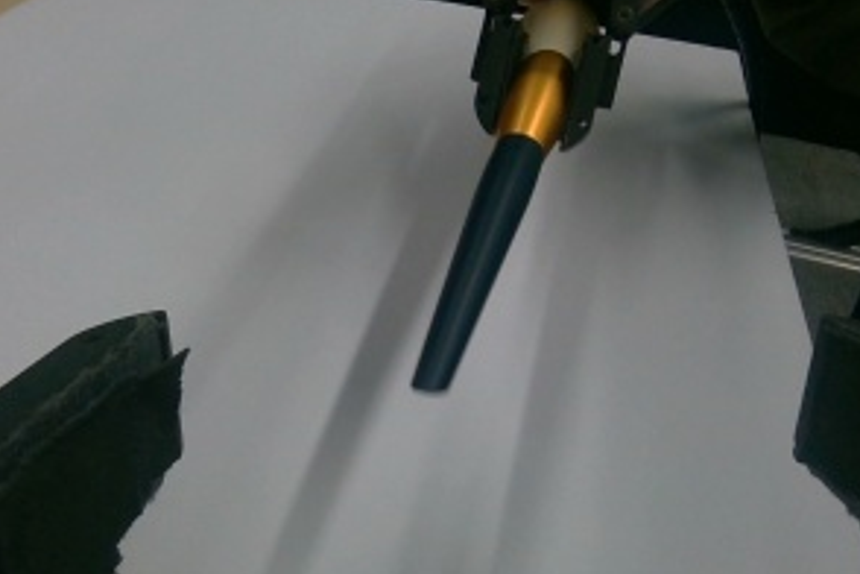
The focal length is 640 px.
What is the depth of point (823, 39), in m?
0.317
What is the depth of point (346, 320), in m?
0.268
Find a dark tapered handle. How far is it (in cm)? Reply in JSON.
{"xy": [510, 180], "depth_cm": 19.9}
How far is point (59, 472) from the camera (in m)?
0.061
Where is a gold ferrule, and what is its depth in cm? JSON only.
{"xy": [536, 109], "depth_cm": 20.7}
